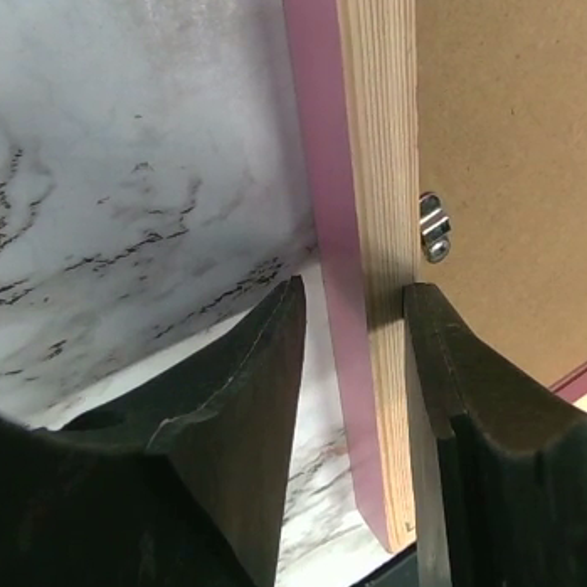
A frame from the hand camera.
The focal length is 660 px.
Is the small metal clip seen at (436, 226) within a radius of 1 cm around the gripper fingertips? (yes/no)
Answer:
no
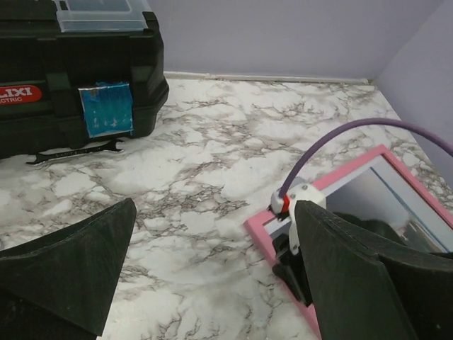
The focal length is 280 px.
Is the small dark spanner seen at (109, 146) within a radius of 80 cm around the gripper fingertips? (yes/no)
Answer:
yes
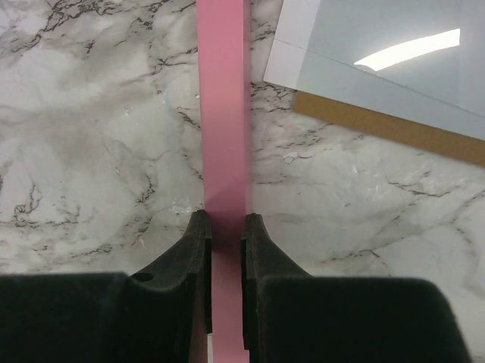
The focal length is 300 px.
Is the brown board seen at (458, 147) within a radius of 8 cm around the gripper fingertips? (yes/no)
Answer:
no
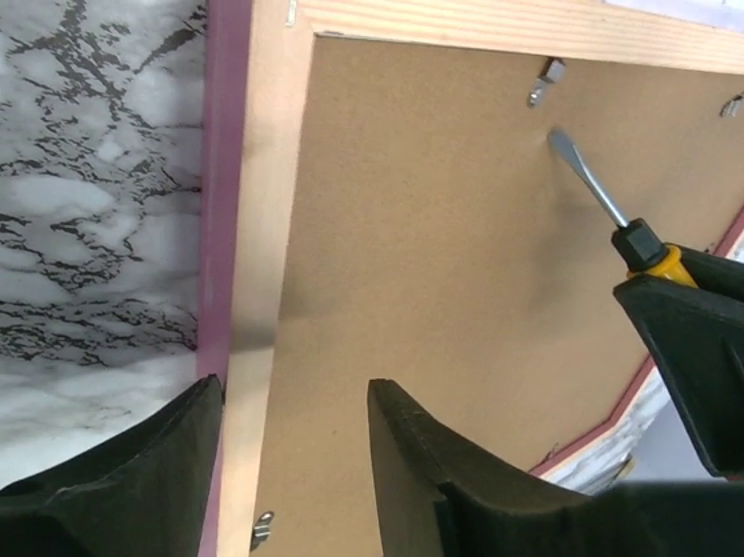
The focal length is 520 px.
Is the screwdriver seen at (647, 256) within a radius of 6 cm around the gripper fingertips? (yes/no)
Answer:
no
